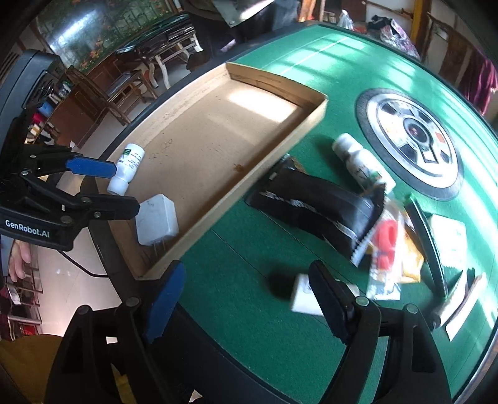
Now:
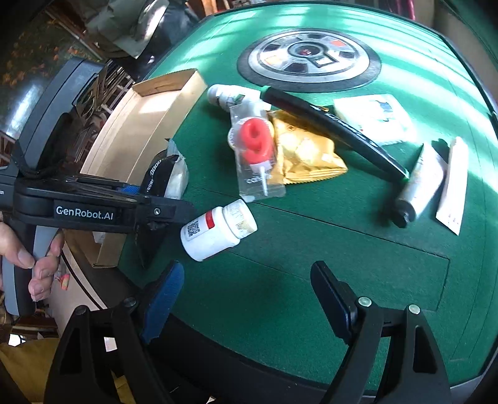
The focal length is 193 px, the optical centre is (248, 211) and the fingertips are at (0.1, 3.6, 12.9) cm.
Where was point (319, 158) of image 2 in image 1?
[412, 271]
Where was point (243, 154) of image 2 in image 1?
[380, 258]
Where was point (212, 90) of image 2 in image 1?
[345, 141]
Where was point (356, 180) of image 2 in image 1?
[418, 288]
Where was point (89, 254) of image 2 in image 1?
[130, 258]
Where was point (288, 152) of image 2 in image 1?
[399, 261]
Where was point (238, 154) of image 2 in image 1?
[375, 256]
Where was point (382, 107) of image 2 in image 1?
[457, 236]
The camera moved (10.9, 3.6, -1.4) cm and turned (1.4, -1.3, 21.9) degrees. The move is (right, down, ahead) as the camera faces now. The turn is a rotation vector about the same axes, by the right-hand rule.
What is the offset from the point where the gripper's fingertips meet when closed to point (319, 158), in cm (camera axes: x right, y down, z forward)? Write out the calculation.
Same point in image 1: (412, 271)
Lens distortion: too large to triangulate
Depth: about 12.9 cm
Right of the camera: about 5.1 cm
Down from the camera: about -3.8 cm
Offset = (right, down, depth) - fingertips = (5.1, -3.8, 12.9) - (0.1, 3.6, 12.9) = (5.0, -7.4, 0.0) cm
Between the fingers? no
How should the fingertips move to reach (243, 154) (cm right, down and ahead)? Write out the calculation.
Same point in image 1: (380, 258)
Lens distortion: too large to triangulate
Depth: about 13.0 cm
Right of the camera: about -0.3 cm
Down from the camera: about -4.0 cm
Offset = (right, down, depth) - fingertips = (-0.3, -4.0, 13.0) - (0.1, 3.6, 12.9) = (-0.4, -7.6, 0.1) cm
Between the fingers? no
